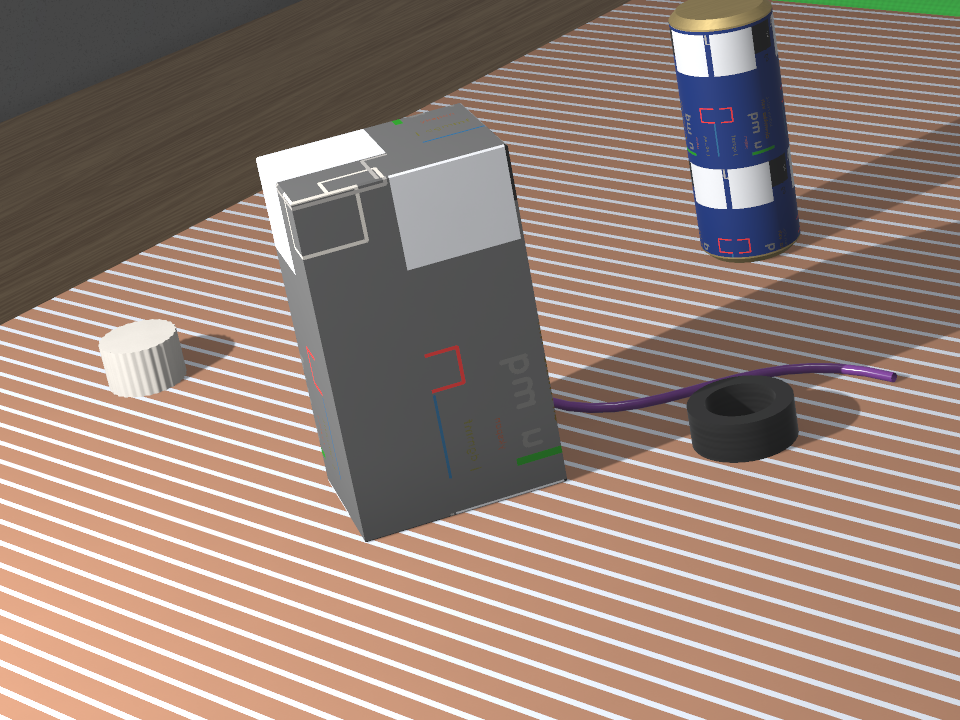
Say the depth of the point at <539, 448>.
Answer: About 1065 millimetres.
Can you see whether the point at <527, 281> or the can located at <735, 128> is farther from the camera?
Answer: The can located at <735, 128>.
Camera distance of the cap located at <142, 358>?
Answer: About 1231 millimetres.
